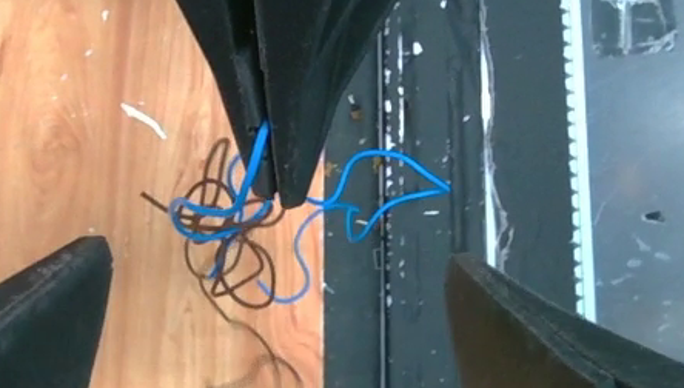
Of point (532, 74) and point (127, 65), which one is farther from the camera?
point (532, 74)

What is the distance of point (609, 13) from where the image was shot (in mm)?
448

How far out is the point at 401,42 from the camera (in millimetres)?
428

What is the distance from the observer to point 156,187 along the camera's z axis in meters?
0.394

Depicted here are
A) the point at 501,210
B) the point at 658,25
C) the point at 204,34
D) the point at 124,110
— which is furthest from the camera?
the point at 658,25

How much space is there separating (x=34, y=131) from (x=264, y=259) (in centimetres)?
15.9

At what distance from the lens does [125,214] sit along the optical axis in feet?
1.279

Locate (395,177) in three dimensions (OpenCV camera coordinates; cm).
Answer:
(3.2, -1.0, 41.9)

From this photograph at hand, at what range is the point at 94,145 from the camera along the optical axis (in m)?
0.391

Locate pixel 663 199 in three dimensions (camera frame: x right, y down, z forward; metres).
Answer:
(0.201, 0.003, 0.439)

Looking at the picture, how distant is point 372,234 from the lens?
41.5 centimetres

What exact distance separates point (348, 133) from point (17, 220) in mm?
208

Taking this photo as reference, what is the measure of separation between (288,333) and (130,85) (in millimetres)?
179

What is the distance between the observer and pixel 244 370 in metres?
0.391

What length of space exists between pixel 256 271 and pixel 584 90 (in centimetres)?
23.9

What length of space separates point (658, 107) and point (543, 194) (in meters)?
0.098

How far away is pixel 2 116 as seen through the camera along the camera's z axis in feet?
1.261

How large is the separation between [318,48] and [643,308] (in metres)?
0.373

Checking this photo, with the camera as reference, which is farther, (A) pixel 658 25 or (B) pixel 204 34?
(A) pixel 658 25

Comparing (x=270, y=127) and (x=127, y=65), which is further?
(x=127, y=65)

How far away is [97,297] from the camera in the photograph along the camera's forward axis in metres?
0.140

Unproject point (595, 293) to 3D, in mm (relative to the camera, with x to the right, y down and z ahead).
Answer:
(154, 61, 426)

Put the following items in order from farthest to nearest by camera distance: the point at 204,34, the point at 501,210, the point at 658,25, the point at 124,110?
the point at 658,25
the point at 501,210
the point at 124,110
the point at 204,34
